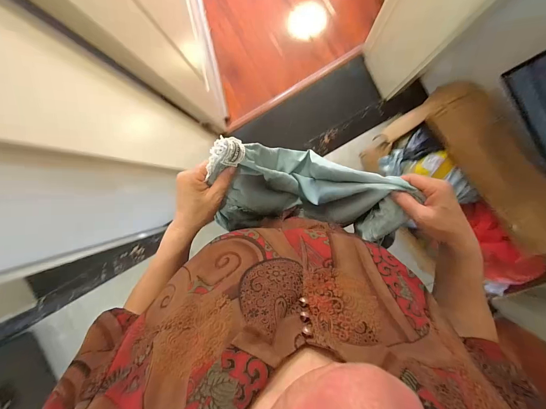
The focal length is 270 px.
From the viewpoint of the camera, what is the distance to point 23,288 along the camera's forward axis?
141.2 cm

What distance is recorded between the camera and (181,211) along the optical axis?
0.399 m

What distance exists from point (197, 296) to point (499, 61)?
101.5cm

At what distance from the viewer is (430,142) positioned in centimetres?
88.2

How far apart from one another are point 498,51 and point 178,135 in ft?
3.061

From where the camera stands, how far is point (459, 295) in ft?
1.250

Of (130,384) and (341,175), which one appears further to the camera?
(341,175)

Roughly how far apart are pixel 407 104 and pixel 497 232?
559 millimetres

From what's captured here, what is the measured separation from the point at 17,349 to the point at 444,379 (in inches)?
80.23

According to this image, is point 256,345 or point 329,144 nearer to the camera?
point 256,345

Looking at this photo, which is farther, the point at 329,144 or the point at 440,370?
the point at 329,144

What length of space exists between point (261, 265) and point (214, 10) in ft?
4.776

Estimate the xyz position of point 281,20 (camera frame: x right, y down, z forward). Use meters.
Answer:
(0.042, -0.915, 1.354)

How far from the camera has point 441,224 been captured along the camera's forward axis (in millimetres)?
361

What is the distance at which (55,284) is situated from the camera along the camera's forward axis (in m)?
1.513

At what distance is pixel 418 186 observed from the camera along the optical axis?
14.78 inches

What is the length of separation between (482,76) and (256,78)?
34.69 inches

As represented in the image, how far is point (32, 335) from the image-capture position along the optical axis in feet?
4.907

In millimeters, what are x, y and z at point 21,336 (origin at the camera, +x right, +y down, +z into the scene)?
(-1342, 707, 1461)

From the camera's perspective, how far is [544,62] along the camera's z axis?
0.677 metres

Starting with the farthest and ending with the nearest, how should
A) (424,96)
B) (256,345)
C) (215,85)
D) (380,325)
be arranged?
(215,85) → (424,96) → (380,325) → (256,345)

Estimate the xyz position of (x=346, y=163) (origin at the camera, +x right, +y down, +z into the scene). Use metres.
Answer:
(0.348, -0.195, 1.292)

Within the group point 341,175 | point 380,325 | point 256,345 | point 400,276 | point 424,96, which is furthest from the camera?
point 424,96
